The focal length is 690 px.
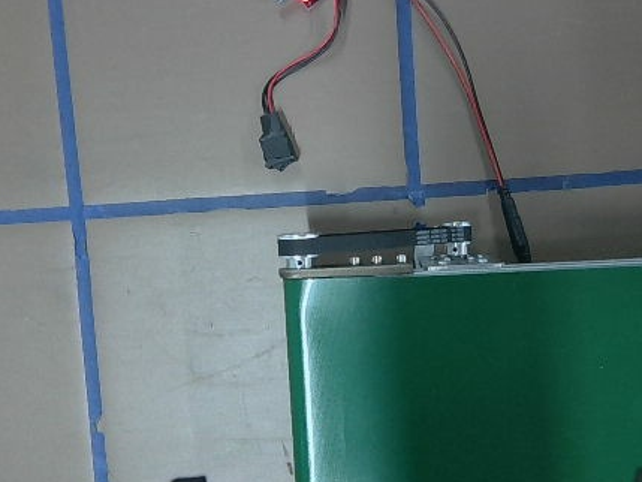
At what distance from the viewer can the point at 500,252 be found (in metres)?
0.478

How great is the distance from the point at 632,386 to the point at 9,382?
425 millimetres

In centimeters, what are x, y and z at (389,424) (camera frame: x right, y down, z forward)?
(4.2, 11.1, 42.0)

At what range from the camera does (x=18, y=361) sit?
20.17 inches

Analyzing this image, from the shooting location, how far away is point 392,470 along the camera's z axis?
422mm

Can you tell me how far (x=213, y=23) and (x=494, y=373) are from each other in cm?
29.8

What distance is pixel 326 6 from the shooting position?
1.549 feet

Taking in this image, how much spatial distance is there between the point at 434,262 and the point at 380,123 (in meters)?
0.111

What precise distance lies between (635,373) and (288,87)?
0.953 feet

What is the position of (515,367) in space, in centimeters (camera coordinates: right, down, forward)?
(11.7, 7.6, 41.2)

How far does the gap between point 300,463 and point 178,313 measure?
0.142 metres

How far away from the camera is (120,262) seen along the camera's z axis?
50.0 centimetres

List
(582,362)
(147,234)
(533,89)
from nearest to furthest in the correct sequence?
(582,362)
(533,89)
(147,234)

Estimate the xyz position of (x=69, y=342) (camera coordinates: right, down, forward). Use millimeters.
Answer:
(-179, 72, 508)

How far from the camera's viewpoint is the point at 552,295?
1.334ft

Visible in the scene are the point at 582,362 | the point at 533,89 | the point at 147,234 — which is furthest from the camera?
the point at 147,234

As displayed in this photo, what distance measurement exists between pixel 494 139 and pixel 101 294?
29.7 centimetres

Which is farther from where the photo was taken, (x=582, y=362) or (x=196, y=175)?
(x=196, y=175)

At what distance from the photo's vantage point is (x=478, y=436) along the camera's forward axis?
1.367ft

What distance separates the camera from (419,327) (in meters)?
0.414

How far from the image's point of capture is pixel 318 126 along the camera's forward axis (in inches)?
18.93

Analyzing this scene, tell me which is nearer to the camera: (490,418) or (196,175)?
(490,418)

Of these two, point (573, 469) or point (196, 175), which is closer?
point (573, 469)
